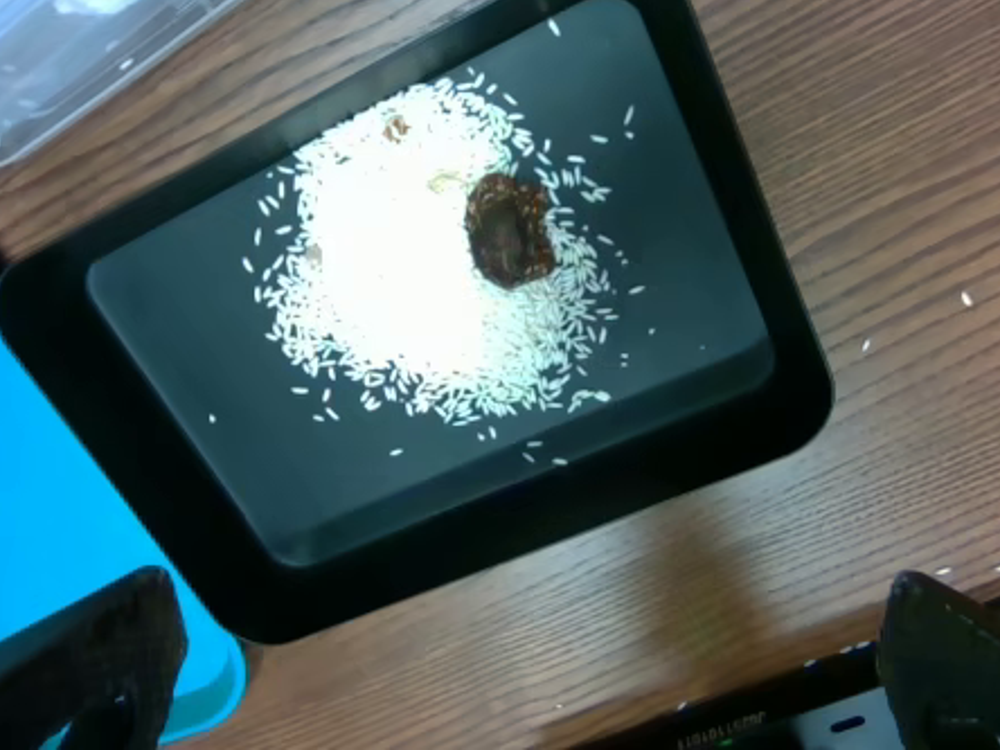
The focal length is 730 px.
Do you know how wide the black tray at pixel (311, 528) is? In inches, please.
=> 7.8 inches
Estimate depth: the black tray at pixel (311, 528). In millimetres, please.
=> 342 millimetres
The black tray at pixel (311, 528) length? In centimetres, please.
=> 28.0 centimetres
